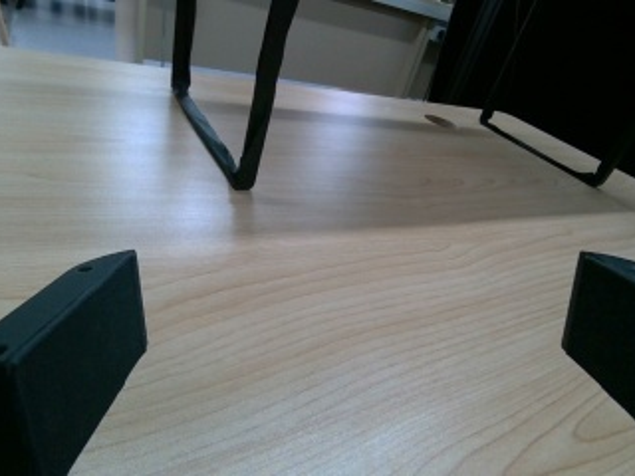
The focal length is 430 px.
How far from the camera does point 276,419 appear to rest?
0.529 ft

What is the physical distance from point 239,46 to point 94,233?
148.3 cm

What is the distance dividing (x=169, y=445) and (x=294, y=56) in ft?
5.50

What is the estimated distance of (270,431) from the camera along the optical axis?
157 millimetres

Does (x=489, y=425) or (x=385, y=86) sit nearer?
(x=489, y=425)

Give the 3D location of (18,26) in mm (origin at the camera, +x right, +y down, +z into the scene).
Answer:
(-1732, -1227, 2459)

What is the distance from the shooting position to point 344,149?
0.41 meters

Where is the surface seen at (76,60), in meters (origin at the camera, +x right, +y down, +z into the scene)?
(-0.240, -0.177, 0.423)

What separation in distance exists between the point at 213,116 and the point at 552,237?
0.32 m

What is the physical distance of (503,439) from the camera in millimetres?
180

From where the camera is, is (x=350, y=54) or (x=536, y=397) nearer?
(x=536, y=397)

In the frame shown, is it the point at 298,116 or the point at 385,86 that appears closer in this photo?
the point at 298,116

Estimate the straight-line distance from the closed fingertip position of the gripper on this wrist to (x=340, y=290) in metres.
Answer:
0.12

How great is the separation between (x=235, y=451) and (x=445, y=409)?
0.09 m

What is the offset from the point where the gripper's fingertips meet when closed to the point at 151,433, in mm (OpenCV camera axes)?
(-65, 59, 32)

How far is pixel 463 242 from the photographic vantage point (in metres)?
0.32

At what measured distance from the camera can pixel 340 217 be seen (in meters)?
0.30

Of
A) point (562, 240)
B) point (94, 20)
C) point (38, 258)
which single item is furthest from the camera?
point (94, 20)

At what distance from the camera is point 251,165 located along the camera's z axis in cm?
28.3

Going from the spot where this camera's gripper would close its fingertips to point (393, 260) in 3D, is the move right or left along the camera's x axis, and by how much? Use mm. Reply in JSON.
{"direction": "right", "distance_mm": 40}

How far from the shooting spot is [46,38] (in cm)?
240.4

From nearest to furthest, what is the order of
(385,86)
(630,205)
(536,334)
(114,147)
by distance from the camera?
(536,334), (114,147), (630,205), (385,86)

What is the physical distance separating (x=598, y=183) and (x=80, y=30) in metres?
3.13

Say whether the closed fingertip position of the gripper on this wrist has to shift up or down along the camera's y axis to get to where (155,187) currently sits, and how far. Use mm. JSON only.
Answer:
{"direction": "up", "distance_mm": 40}

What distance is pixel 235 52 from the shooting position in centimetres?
153.7

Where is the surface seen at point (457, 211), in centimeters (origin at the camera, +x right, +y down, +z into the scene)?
(11.6, -2.2, 35.9)

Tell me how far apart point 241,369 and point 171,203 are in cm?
12.8
